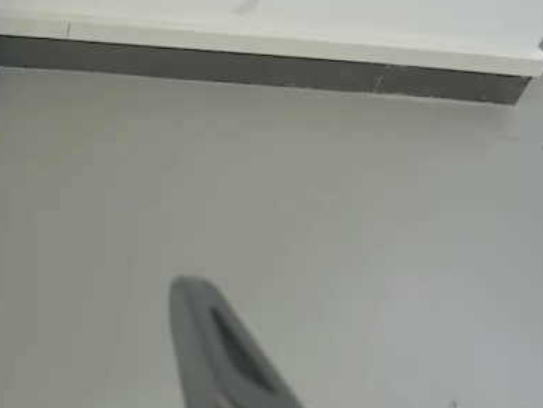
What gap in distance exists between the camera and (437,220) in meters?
0.835

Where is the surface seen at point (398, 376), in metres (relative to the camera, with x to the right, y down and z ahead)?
(0.105, 0.150, 0.664)

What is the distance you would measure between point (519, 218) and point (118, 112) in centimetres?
45.3

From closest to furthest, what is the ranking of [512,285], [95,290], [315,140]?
[95,290], [512,285], [315,140]

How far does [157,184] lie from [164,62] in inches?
8.14

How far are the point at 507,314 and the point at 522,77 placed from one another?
360 mm

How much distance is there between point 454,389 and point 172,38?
0.489m

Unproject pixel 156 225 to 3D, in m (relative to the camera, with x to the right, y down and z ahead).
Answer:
(-0.114, 0.019, 0.714)

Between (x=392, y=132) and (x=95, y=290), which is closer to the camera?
(x=95, y=290)

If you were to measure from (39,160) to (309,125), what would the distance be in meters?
0.335

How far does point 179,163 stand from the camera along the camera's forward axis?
0.795 meters

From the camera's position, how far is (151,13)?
85.0cm

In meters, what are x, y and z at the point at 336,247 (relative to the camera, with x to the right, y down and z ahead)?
(0.061, 0.044, 0.763)

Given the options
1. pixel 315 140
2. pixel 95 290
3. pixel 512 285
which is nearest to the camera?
pixel 95 290

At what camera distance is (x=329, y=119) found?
3.032 feet

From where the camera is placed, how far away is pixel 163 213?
0.729 m

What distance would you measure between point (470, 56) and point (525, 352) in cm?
38.2

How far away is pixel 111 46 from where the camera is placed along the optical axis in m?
0.869

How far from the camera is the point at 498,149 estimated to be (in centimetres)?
96.0

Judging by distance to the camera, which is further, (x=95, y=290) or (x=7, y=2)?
(x=7, y=2)

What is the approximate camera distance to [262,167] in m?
0.827

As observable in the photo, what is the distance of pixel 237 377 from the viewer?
9.3cm
